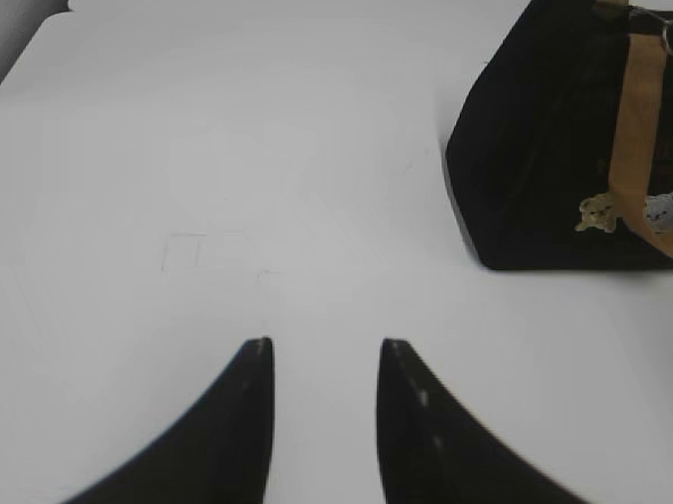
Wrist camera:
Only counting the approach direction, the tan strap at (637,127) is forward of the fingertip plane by 0.27 m.
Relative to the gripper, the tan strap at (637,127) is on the right.
